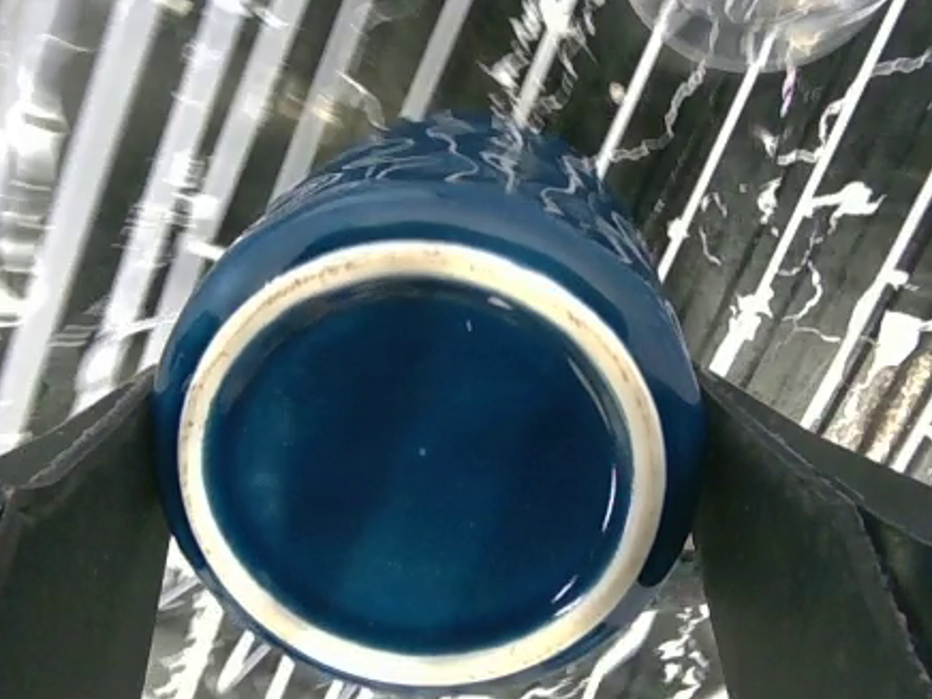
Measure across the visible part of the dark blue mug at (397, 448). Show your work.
Physical size: about 8.0 cm
Edges: (203, 578), (655, 277)
Size in pixels = sqrt((655 - 203)^2 + (578 - 277)^2) = 543 px
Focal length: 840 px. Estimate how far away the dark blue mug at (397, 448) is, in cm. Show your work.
Depth = focal length * physical size / size in pixels = 840 * 8.0 / 543 = 12.4 cm
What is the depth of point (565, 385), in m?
0.11
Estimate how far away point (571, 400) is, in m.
0.11
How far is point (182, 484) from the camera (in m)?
0.12
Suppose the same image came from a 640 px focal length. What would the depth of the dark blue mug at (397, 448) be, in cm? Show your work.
Depth = focal length * physical size / size in pixels = 640 * 8.0 / 543 = 9.4 cm
